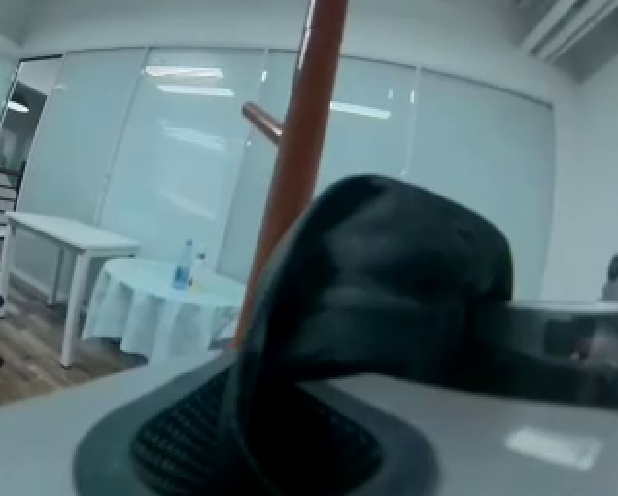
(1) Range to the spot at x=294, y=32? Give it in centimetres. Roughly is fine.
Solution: 194 cm
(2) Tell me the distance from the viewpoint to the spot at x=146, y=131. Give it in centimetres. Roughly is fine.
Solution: 196 cm
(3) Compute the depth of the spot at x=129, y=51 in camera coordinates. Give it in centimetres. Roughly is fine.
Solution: 197 cm
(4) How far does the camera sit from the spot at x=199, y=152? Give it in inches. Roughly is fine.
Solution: 77 in
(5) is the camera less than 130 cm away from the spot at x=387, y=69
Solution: no
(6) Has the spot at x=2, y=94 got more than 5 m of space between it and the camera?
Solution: no
